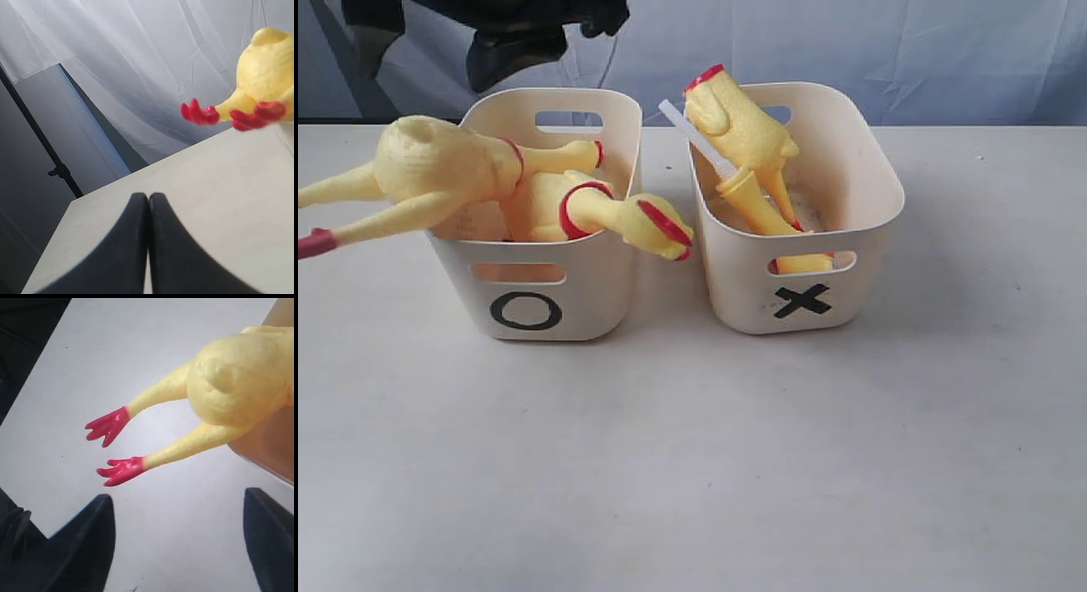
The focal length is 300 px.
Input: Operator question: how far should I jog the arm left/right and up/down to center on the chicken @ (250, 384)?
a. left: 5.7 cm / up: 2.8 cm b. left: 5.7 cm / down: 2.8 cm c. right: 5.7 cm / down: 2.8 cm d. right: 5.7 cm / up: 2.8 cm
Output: d
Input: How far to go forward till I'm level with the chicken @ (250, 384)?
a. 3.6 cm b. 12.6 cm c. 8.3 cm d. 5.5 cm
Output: b
